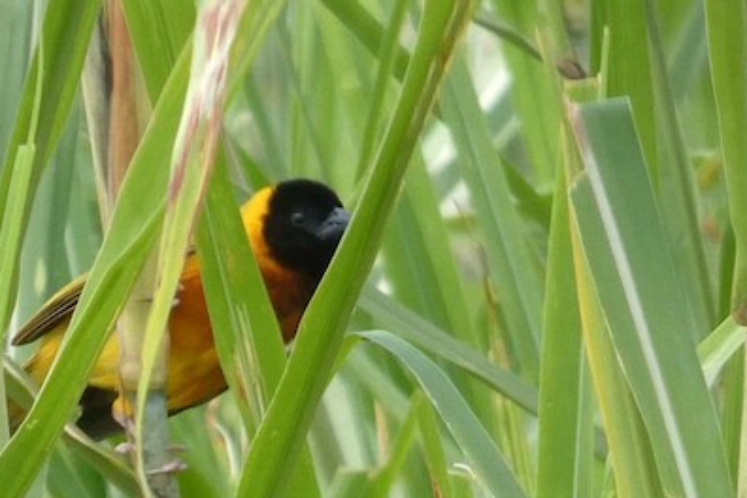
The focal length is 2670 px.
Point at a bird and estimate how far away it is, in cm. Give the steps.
Position in the image: (191, 353)
Edges: (14, 425), (349, 214)
Span in the image = sqrt((349 - 14)**2 + (425 - 214)**2) = 396 px
Actual span ~ 14.0 cm
Depth = focal length * actual span / span in the image = 2670 * 14.0 / 396 = 94.4 cm
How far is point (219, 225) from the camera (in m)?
0.52
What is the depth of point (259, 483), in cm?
49.9
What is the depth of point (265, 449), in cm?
49.7
